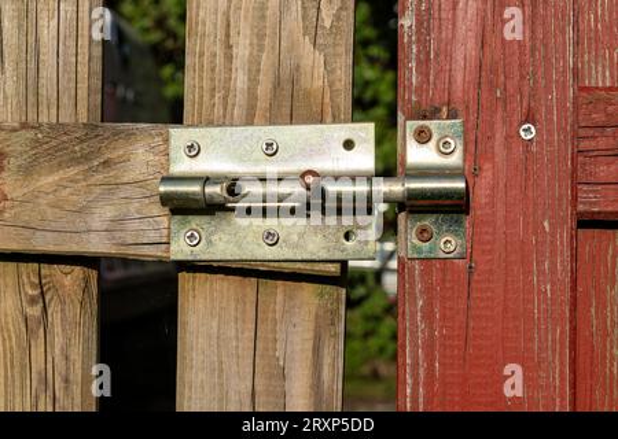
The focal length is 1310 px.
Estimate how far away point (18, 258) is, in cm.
71.7
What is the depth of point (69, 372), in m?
0.712
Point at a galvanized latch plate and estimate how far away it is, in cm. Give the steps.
Position in the image: (271, 165)
Endpoints: (172, 214), (372, 173)
Size in the image = √((372 - 172)² + (214 - 173)²) = 204 px
Actual size ≈ 10.4 cm
Depth = focal length × actual size / size in the image = 1310 × 10.4 / 204 = 66.8 cm
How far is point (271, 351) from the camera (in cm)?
68.8
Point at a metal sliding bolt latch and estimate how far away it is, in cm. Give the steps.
Position in the image: (305, 184)
Endpoints: (159, 192), (464, 190)
Size in the image = √((464 - 159)² + (192 - 190)²) = 305 px
Actual size ≈ 15.4 cm
Depth = focal length × actual size / size in the image = 1310 × 15.4 / 305 = 66.1 cm
